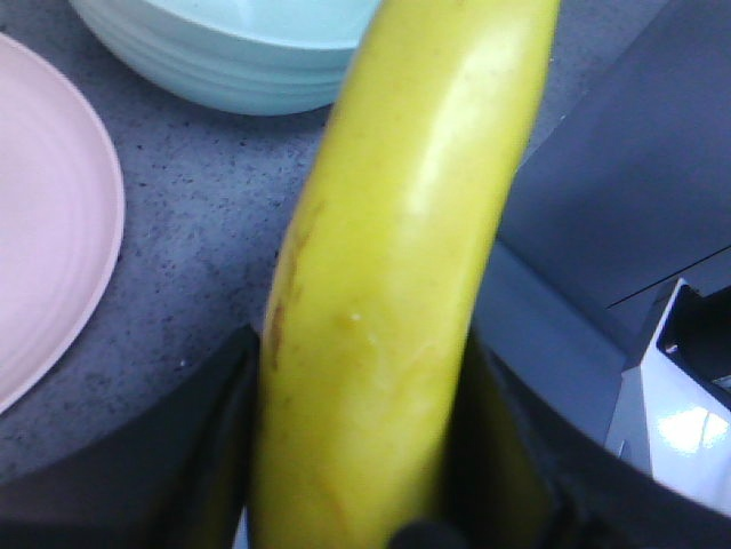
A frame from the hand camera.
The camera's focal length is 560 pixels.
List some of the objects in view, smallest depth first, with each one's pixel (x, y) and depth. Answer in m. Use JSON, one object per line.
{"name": "light blue bowl", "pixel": [259, 57], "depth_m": 0.213}
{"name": "pink plate", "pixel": [62, 201], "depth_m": 0.243}

